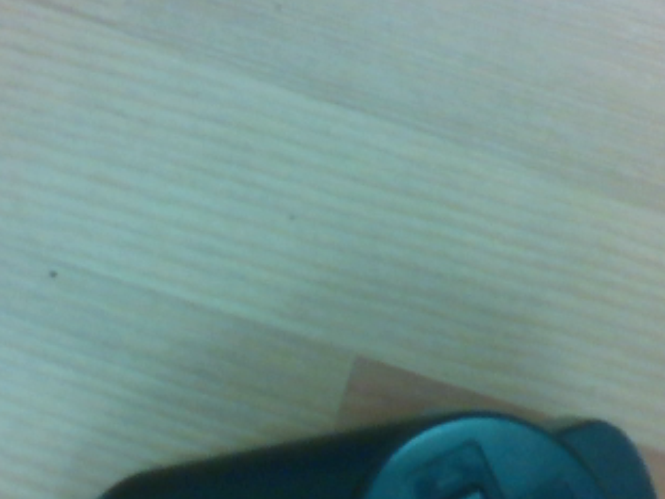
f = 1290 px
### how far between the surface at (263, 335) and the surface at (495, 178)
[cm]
5.8 cm.

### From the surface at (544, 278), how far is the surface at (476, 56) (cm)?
4.7 cm.

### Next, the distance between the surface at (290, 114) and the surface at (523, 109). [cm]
4.8 cm.

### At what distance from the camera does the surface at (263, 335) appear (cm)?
25.5 cm.

